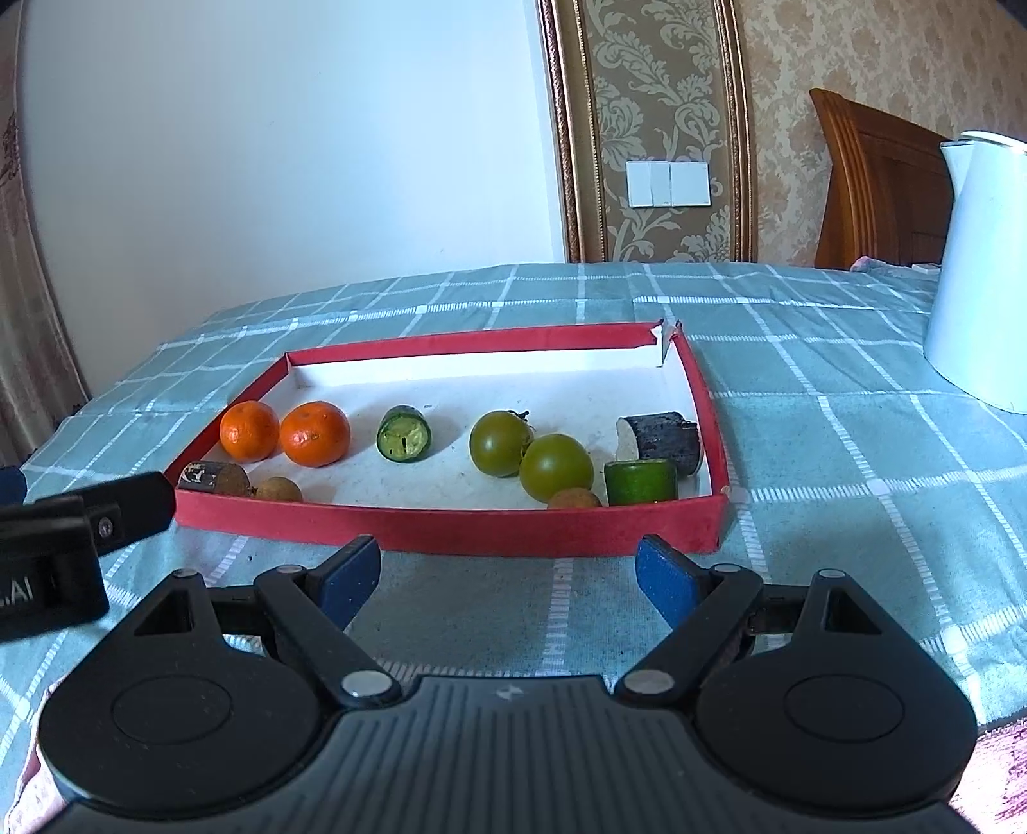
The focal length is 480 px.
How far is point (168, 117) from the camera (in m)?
0.651
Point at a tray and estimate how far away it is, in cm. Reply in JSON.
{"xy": [579, 378], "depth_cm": 34.3}
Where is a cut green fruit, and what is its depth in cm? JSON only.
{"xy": [404, 432], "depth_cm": 27.4}
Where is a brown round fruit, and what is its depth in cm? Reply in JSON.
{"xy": [569, 499], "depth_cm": 20.5}
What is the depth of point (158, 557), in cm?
22.7
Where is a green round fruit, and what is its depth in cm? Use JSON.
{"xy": [554, 464], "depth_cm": 22.3}
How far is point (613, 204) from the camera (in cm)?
80.4
